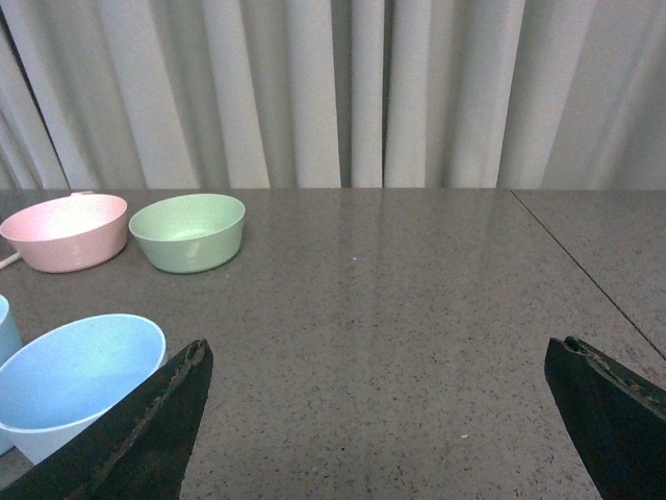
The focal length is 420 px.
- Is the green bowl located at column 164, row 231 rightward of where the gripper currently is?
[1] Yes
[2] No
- [2]
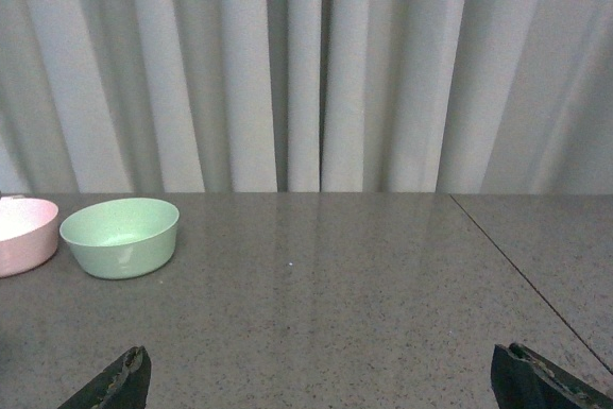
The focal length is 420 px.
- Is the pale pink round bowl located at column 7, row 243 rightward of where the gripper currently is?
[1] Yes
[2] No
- [2]
